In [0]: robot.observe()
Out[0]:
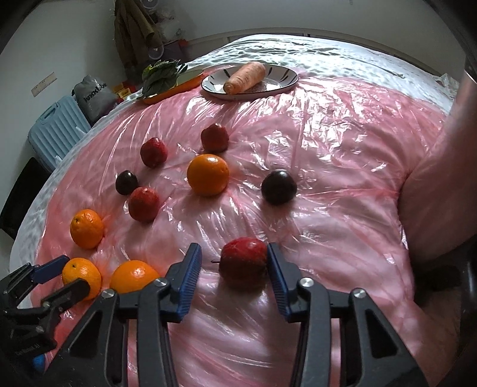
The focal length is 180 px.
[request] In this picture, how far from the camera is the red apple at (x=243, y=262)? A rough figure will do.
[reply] 99 millimetres
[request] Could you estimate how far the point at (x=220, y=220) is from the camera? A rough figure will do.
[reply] 141 millimetres
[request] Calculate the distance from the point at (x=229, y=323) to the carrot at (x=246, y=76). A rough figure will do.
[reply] 325 millimetres
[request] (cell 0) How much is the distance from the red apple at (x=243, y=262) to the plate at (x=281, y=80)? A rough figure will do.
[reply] 377 millimetres
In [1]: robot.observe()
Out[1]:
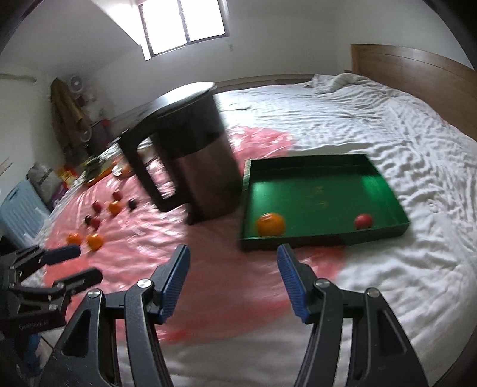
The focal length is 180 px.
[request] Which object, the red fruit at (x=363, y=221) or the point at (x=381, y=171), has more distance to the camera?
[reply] The point at (x=381, y=171)
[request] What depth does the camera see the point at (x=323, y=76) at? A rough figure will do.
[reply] 1026 millimetres
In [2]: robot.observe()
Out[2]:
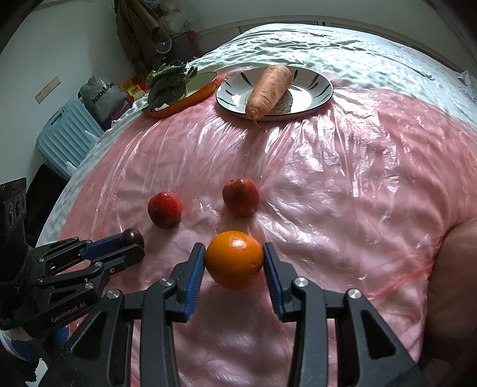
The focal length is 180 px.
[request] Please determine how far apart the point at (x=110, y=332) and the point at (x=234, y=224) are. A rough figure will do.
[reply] 127 millimetres
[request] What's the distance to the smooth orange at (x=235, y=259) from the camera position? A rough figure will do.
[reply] 101 millimetres
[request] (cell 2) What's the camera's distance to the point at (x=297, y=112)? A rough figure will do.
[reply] 199 millimetres
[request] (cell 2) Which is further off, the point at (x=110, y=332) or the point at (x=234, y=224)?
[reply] The point at (x=234, y=224)
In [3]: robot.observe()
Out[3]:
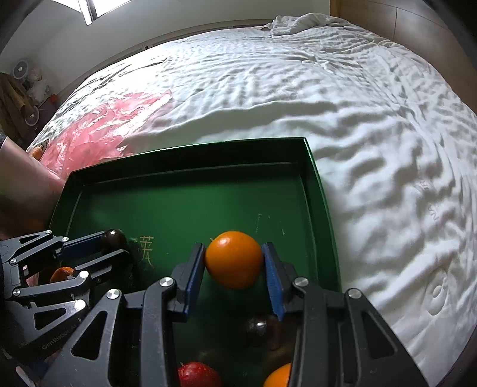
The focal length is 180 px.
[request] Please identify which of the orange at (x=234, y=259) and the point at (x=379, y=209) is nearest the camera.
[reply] The orange at (x=234, y=259)
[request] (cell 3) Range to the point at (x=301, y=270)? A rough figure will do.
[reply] 123 millimetres
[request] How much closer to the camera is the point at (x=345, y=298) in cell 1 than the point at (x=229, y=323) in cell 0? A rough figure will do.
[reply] 28 millimetres
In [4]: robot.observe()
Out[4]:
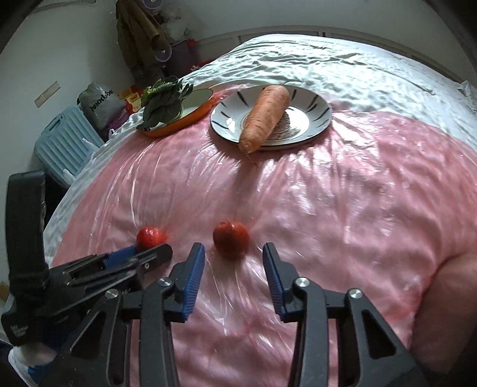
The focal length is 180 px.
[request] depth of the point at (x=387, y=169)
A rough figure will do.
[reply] 148 millimetres
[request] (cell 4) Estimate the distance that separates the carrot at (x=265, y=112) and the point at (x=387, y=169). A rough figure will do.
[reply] 165 millimetres
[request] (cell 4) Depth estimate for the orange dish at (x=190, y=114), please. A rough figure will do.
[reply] 294 millimetres
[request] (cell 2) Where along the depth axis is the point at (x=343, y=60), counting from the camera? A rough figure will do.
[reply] 279 millimetres
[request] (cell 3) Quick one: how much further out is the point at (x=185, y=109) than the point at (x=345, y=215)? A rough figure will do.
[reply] 107 millimetres
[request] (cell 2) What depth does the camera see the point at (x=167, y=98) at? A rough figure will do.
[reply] 310 millimetres
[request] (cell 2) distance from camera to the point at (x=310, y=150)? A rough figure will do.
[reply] 168 millimetres
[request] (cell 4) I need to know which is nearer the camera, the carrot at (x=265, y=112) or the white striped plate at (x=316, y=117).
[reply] The carrot
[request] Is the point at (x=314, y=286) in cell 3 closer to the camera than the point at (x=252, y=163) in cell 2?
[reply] Yes
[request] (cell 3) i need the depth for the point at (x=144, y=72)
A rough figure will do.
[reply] 442 millimetres
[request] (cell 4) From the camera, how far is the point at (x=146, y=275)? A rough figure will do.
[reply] 166 millimetres
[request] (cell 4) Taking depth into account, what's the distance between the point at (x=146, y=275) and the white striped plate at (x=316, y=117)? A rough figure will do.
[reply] 313 millimetres
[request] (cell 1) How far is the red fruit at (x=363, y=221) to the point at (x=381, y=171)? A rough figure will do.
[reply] 206 millimetres
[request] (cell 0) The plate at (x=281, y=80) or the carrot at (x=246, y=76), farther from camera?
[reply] The plate
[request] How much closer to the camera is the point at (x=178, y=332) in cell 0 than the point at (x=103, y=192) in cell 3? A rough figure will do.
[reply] 96 millimetres
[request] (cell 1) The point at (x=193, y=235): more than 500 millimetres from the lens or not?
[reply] No
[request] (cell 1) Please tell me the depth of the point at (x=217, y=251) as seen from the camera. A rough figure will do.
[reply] 278 millimetres
